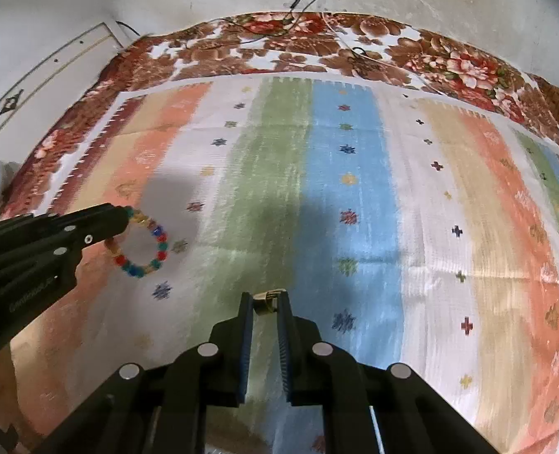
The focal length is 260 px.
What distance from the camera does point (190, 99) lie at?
18.52 inches

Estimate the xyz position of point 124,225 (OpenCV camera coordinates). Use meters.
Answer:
(-0.102, -0.002, 0.145)

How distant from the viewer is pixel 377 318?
220 mm

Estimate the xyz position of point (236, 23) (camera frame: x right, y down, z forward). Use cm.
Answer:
(-13.9, -72.0, 67.4)

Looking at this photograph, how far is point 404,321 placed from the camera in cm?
21.4

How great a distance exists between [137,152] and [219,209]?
0.747 ft

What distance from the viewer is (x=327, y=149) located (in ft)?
1.14

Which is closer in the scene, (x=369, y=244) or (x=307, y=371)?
(x=307, y=371)

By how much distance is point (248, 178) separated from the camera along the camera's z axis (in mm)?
330

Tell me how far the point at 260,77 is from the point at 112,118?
0.38 meters

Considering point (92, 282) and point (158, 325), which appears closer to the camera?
point (158, 325)

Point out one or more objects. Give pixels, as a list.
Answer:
- small gold-coloured metal ring (268, 299)

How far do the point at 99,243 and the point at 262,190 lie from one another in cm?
24.2

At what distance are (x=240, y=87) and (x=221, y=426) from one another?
56.2cm

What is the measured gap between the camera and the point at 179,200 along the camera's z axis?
1.050 feet

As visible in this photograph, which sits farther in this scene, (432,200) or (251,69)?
(251,69)

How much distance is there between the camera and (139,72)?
24.05 inches

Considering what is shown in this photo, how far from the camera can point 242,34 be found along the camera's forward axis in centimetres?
64.0
